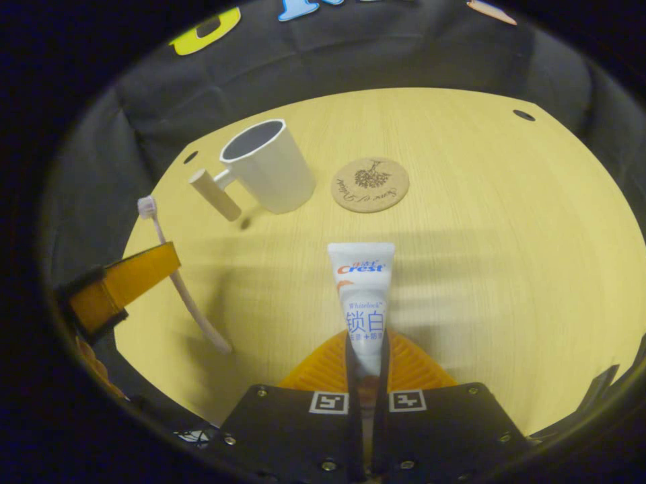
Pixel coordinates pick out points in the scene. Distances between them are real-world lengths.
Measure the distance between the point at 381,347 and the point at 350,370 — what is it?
0.036m

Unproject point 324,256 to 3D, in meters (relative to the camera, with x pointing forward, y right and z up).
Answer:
(0.221, 0.002, -0.017)

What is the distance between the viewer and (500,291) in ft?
0.469

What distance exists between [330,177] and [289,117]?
31.0cm

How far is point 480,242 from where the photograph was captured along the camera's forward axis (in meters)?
0.172

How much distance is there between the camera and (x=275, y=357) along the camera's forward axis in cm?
18.4

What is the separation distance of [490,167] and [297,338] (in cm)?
33.1

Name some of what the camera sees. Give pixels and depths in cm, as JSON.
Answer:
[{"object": "toothpaste tube", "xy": [362, 296], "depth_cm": 13.1}, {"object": "round cork coaster", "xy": [369, 184], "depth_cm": 24.3}, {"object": "wooden handle", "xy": [216, 194], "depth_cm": 21.6}, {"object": "cup", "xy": [270, 166], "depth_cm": 20.3}]

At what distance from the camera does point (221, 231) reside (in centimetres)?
29.7

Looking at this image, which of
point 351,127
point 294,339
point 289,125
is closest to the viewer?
point 294,339

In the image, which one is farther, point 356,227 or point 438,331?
point 356,227

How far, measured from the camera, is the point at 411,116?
0.309m

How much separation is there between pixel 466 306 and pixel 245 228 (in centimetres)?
27.6

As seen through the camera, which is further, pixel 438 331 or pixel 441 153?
pixel 441 153

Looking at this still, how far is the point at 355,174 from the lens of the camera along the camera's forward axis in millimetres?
259

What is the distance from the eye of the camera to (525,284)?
0.439 feet

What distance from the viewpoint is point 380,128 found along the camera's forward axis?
0.309 m

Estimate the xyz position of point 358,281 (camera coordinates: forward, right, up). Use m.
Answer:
(0.137, 0.022, -0.029)
